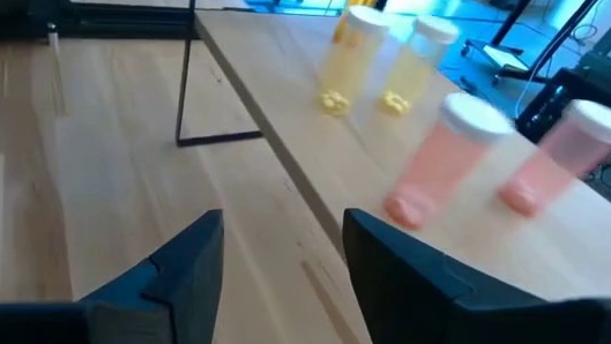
Depth of the pink bottle at 471,126 from the viewer? Answer: Looks like 13.9 centimeters.
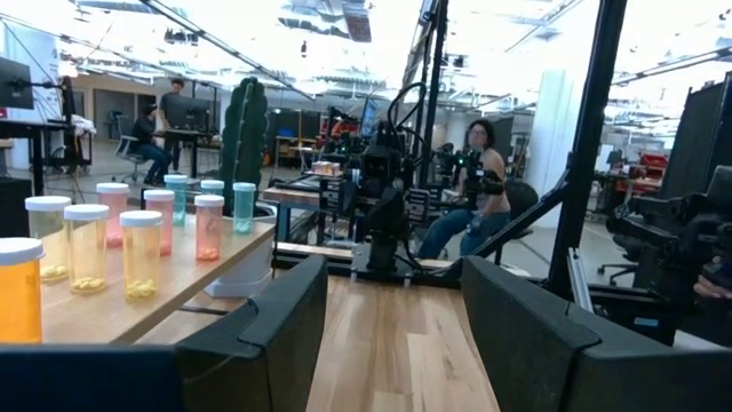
Depth of the pink bottle at 112,192 from the viewer? Answer: Looks like 35.8 centimeters.
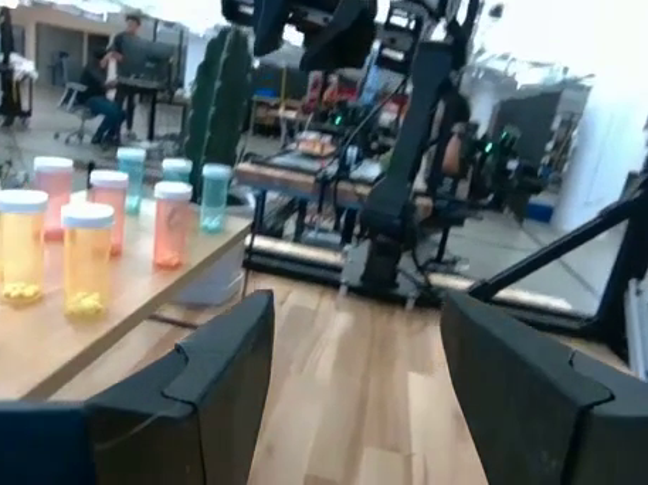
Depth of the pink bottle at 172,192 from the viewer? Answer: Looks like 33.2 centimeters.
